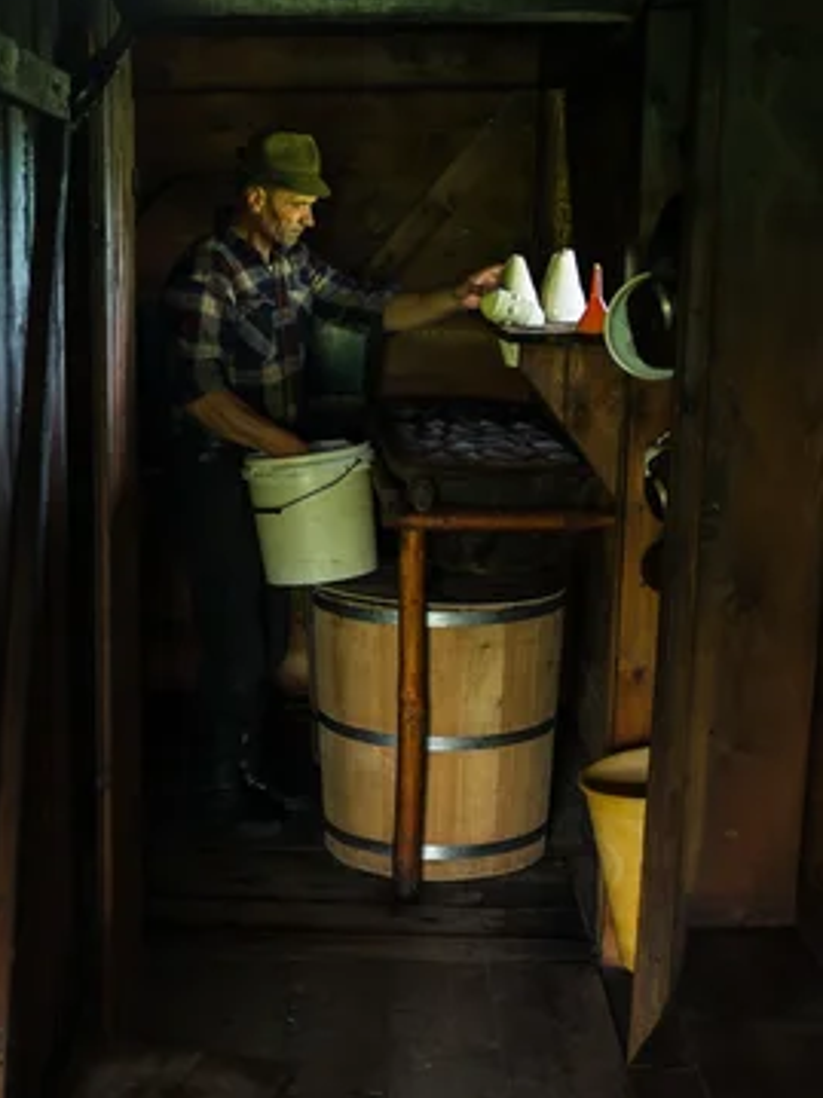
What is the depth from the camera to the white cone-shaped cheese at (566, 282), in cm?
599.6
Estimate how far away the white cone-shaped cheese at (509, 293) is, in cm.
627.0
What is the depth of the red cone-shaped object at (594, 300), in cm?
581.2
